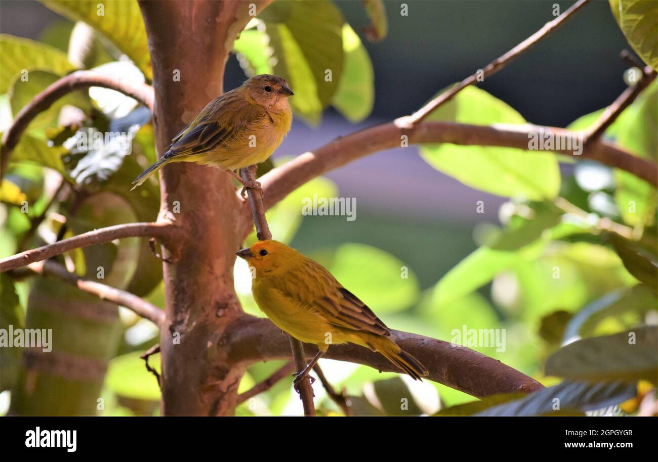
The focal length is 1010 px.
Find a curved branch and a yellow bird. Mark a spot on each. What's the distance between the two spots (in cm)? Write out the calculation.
Curved branch: at (420, 346), depth ≈ 64.2 cm
Yellow bird: at (317, 306), depth ≈ 64.1 cm
Difference across the image ≈ 7.1 cm
Depth difference = 64.2 − 64.1 = 0.1 cm
Total distance = √(difference across the image² + depth difference²) = √(7.1² + 0.1²) = 7.1 cm
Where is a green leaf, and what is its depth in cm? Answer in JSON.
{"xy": [565, 400], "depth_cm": 50.4}
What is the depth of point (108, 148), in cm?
85.9
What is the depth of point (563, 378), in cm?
50.9
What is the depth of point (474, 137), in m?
0.85
